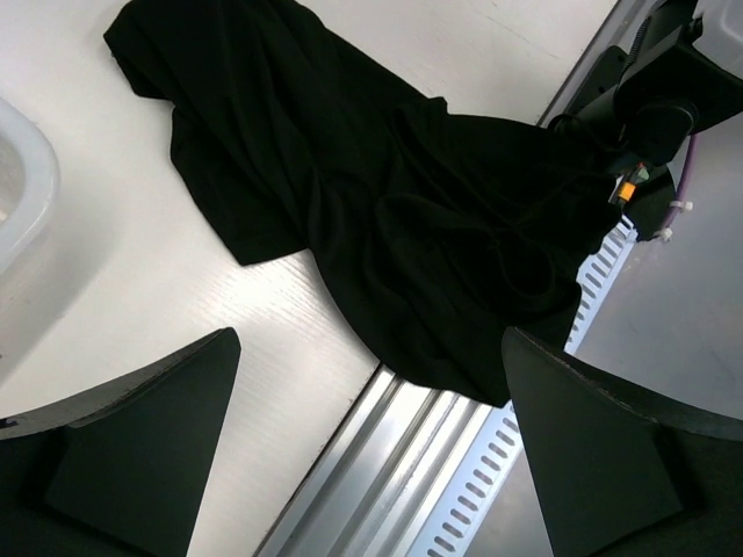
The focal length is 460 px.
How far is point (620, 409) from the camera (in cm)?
8.1
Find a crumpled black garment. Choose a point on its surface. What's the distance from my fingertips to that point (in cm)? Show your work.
Where the fingertips would meet: at (369, 338), depth ≈ 14.9 cm
Crumpled black garment: at (383, 209), depth ≈ 30.7 cm
Ahead = object depth - fingertip depth = 30.7 - 14.9 = 15.8 cm
Right of the fingertips ≈ 0.8 cm
Down from the fingertips ≈ -6.8 cm
Distance = sqrt(ahead^2 + right^2 + down^2) = sqrt(15.8^2 + 0.8^2 + (-6.8)^2) = 17.2 cm
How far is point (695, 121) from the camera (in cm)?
27.1
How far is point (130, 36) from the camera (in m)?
0.291
